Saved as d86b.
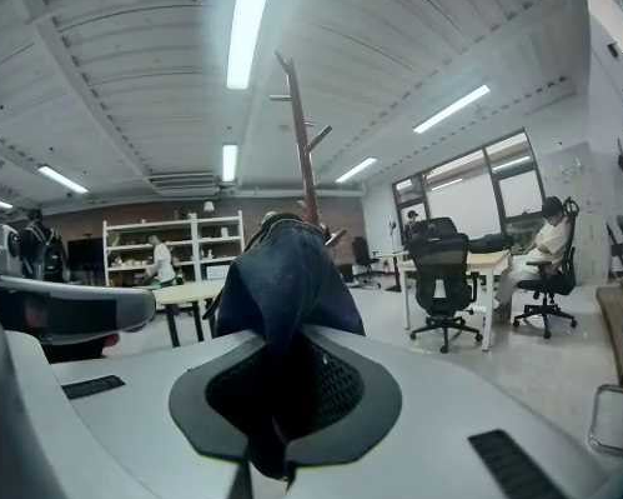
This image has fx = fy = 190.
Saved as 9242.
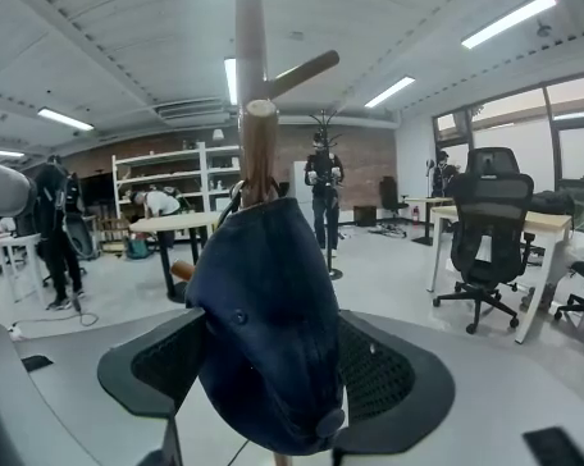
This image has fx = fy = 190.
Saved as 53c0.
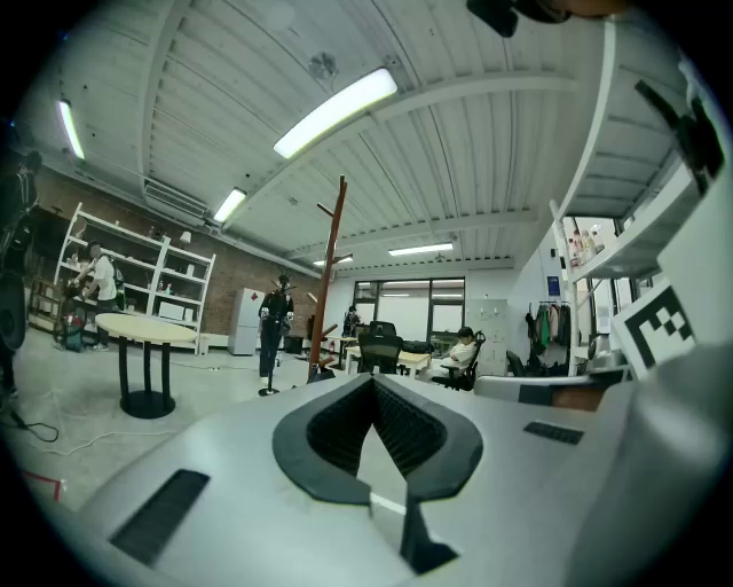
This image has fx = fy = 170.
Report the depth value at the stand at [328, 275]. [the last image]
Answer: around 62 cm
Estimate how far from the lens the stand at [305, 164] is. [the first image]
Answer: around 47 cm
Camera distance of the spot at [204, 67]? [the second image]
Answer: around 198 cm
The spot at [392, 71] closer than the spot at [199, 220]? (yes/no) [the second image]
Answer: no
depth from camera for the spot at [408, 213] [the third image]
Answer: around 252 cm
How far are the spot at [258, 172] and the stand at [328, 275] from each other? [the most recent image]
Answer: around 238 cm
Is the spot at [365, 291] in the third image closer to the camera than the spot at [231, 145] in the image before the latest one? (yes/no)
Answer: no
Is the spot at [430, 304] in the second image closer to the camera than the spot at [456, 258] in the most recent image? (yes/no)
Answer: yes
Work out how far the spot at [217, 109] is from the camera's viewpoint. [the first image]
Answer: around 175 cm
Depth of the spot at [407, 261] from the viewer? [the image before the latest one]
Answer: around 220 cm
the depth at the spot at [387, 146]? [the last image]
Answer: around 146 cm
